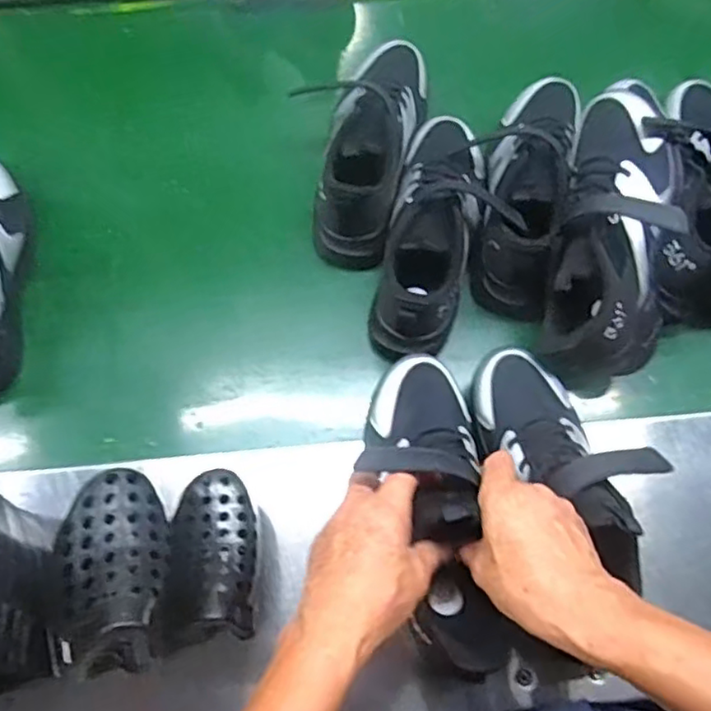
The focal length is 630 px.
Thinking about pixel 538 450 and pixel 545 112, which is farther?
pixel 545 112

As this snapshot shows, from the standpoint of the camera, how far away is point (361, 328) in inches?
25.64

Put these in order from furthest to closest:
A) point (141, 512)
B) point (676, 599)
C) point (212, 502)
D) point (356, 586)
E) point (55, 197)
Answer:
point (55, 197) > point (676, 599) > point (212, 502) > point (141, 512) > point (356, 586)

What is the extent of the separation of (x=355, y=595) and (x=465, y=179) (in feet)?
1.402

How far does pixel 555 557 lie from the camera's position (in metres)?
0.394

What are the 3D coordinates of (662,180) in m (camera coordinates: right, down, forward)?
(0.277, -0.158, 0.571)

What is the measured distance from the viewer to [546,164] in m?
0.597

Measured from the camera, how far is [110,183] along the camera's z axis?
693mm

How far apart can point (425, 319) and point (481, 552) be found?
0.219 m

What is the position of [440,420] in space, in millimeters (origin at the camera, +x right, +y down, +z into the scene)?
(74, 57, 551)

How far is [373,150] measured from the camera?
0.596 m

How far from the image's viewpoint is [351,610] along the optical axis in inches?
14.76

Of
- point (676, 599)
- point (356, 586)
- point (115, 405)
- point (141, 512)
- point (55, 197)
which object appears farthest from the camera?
point (55, 197)

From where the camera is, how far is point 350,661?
1.172ft

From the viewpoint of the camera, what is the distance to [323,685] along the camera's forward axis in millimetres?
346

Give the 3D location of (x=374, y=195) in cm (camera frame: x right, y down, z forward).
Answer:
(1.9, -15.4, 61.1)

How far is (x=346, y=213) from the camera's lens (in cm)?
61.7

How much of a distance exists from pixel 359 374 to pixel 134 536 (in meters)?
0.281

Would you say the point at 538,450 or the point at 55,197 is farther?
the point at 55,197

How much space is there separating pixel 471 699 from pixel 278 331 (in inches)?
15.48

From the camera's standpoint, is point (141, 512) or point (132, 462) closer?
point (141, 512)

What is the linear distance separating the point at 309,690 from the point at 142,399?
0.365 m

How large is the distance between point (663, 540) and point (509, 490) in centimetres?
23.5
